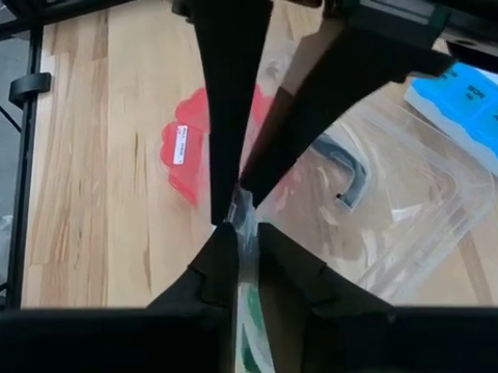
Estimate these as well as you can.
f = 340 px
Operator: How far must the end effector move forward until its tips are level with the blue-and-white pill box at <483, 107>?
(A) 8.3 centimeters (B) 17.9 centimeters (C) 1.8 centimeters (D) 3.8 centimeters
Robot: B
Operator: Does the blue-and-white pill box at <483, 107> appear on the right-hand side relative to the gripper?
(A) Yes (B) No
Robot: A
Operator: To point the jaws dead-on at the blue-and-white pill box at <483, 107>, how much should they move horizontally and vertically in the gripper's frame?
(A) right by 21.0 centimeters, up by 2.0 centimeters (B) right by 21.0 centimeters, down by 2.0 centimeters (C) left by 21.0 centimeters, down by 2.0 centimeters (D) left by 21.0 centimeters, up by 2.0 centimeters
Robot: A
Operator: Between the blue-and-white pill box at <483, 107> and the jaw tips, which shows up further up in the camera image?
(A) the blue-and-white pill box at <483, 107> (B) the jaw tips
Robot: A
